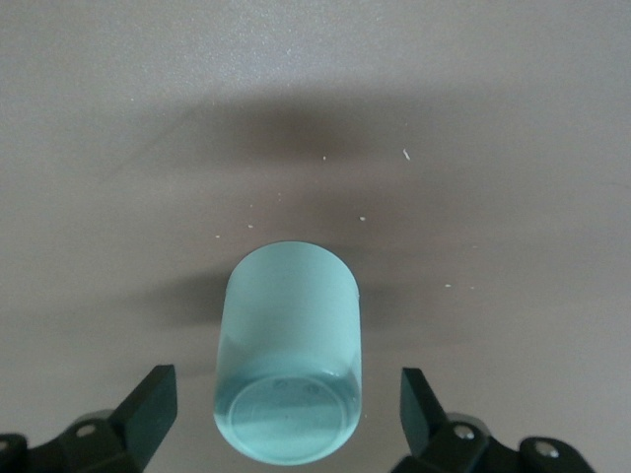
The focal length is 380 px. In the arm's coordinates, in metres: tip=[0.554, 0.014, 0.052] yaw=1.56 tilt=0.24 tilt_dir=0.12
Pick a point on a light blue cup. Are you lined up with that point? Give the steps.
Light blue cup: pixel (288, 394)
Spot straight below the gripper: (292, 376)
Error right in the image ≈ 0.000 m
Error up in the image ≈ 0.015 m (measured parallel to the ground, though from here the point appears below the landing spot)
Image right, in the arm's axes = (cos(yaw), sin(yaw)) = (cos(1.56), sin(1.56)) = (0.011, 1.000)
Image up, in the arm's axes = (-sin(yaw), cos(yaw)) = (-1.000, 0.011)
Move = error right · image right + error up · image up = 0.000 · (0.011, 1.000) + 0.015 · (-1.000, 0.011) = (-0.015, 0.000) m
New position = tip + move = (0.554, 0.014) + (-0.015, 0.000) = (0.539, 0.014) m
Distance to move = √((-0.015)² + 0.000²) = 0.015 m
Lined up (within 0.02 m)? 0.015 < 0.02, so yes
